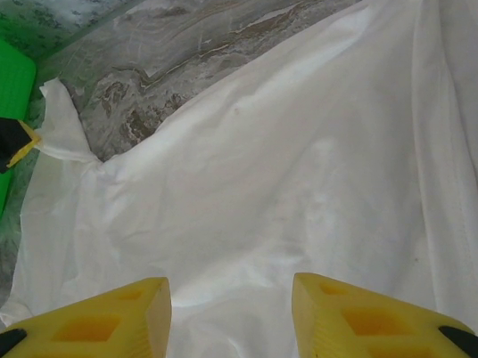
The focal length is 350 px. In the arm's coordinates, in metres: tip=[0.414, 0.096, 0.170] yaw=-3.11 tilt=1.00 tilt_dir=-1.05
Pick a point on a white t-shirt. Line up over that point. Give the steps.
White t-shirt: at (298, 177)
Going straight down, the gripper lands at: (382, 295)
Error right in the image: about -0.045 m
Error up in the image: about 0.083 m
Image right, in the arm's axes = (cos(yaw), sin(yaw)) = (cos(-3.11), sin(-3.11)) = (-1.000, -0.032)
Image up, in the arm's axes = (-sin(yaw), cos(yaw)) = (0.032, -1.000)
Move = error right * image right + error up * image up = -0.045 * (-1.000, -0.032) + 0.083 * (0.032, -1.000) = (0.048, -0.082) m
Goal = tip + move = (0.414, 0.096) + (0.048, -0.082) = (0.462, 0.014) m
Length of the move = sqrt(0.048^2 + (-0.082)^2) = 0.095 m
Lined up to begin with (within 0.02 m)? 0.095 >= 0.02, so no
